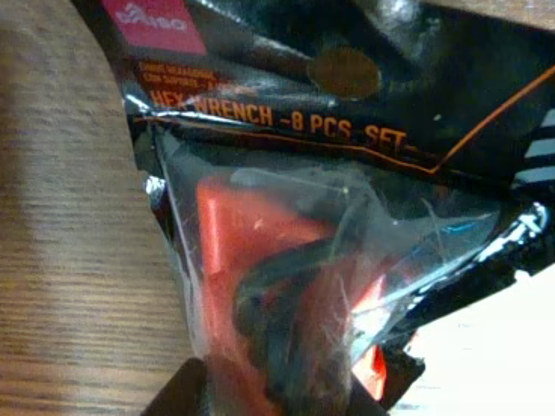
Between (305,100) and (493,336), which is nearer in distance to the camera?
(305,100)

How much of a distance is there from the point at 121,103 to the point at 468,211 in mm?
66

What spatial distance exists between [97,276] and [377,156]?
0.067 metres

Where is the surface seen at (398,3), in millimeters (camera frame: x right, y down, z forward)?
(20, -33, 79)

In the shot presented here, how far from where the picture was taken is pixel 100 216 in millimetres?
102

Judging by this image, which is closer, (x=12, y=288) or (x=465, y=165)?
(x=465, y=165)

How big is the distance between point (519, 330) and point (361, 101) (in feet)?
0.224

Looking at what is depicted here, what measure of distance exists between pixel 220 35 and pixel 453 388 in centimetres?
9.9

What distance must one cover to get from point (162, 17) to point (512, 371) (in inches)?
4.33

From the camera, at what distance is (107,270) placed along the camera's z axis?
10.8 cm

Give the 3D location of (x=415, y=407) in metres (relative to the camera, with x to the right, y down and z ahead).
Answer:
(0.035, 0.051, 0.125)

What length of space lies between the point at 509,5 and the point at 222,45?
0.048 meters

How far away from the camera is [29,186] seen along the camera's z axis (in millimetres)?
99

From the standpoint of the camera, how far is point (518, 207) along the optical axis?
88 millimetres

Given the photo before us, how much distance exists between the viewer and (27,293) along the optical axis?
4.39 inches

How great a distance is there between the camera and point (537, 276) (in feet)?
0.347

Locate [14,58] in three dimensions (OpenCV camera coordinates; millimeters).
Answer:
(-48, -27, 87)

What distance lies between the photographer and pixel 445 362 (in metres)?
0.118

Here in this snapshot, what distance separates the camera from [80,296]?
0.112 meters

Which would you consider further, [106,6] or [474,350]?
[474,350]

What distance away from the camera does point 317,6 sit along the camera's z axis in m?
0.078
